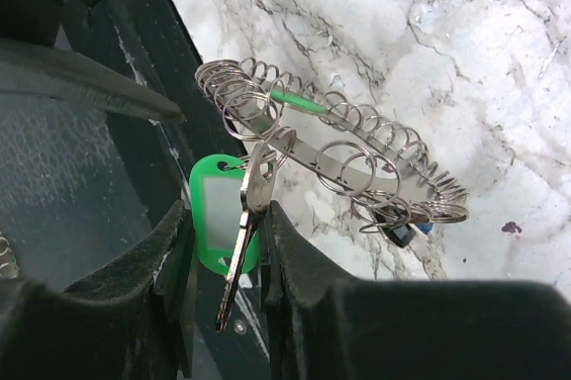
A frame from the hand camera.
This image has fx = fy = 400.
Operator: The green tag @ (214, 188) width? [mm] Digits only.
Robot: 15
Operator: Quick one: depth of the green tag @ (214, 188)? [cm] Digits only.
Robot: 12.2
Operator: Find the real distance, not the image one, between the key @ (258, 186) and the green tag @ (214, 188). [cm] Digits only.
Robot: 1.4
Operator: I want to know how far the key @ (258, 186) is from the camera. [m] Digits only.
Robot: 0.125
